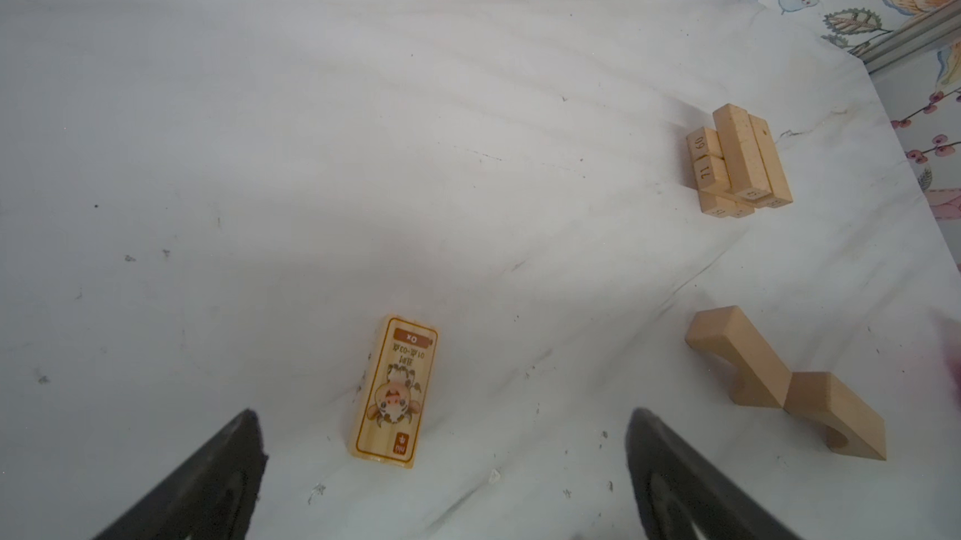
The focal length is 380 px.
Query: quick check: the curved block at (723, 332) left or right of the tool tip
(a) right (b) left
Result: (a)
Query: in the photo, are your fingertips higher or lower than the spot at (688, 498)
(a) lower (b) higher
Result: (b)
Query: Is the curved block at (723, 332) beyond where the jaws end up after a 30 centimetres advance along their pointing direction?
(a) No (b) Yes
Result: (a)
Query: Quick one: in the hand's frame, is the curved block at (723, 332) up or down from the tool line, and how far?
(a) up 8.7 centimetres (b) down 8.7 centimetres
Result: (b)
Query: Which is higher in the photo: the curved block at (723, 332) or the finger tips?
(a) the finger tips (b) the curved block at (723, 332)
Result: (b)
